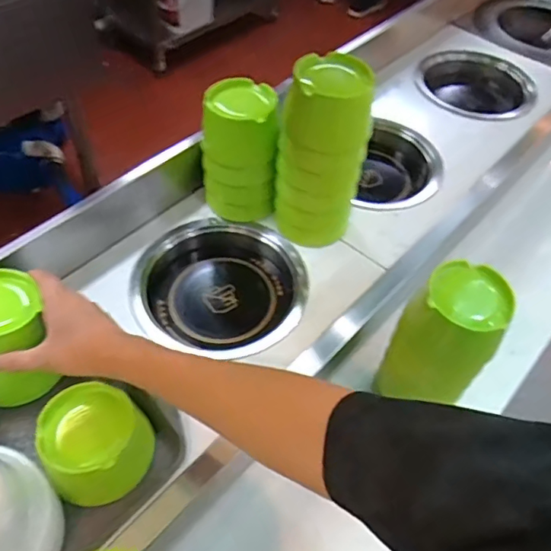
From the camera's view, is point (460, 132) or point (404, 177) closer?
point (404, 177)

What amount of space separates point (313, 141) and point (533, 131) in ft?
2.19

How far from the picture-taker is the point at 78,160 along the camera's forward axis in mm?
1795

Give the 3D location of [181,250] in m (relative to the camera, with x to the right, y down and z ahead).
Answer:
(-0.126, -0.033, 0.710)

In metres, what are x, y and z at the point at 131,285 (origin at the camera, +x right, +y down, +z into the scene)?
(-0.189, 0.013, 0.693)

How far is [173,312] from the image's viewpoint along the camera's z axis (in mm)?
722

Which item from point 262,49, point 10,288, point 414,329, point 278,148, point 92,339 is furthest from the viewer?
point 262,49

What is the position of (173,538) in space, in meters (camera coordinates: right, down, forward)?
(-0.122, 0.313, 0.630)

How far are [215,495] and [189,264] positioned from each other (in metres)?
0.30

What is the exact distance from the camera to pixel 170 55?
2.27 metres

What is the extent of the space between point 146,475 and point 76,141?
4.782ft

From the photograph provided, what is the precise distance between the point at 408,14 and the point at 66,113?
43.44 inches

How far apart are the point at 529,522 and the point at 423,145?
0.74 metres

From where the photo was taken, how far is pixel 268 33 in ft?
7.09

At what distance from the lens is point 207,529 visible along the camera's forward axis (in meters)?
0.64

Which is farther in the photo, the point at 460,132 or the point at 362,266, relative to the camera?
the point at 460,132

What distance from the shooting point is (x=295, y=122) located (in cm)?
61.7

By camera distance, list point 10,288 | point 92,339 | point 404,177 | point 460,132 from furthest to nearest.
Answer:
point 460,132
point 404,177
point 10,288
point 92,339

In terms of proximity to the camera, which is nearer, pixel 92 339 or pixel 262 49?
pixel 92 339

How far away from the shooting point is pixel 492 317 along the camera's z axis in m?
0.57

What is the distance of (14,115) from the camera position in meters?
1.72

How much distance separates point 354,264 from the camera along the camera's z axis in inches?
29.42

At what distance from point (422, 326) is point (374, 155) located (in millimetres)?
433
